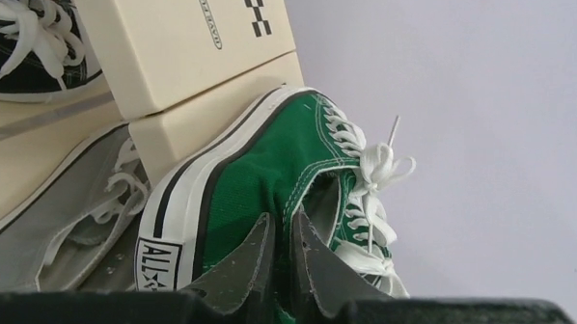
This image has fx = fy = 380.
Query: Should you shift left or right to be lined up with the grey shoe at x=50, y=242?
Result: left
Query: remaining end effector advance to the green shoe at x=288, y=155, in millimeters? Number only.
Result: 40
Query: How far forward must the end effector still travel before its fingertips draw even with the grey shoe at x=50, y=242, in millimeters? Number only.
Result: 51
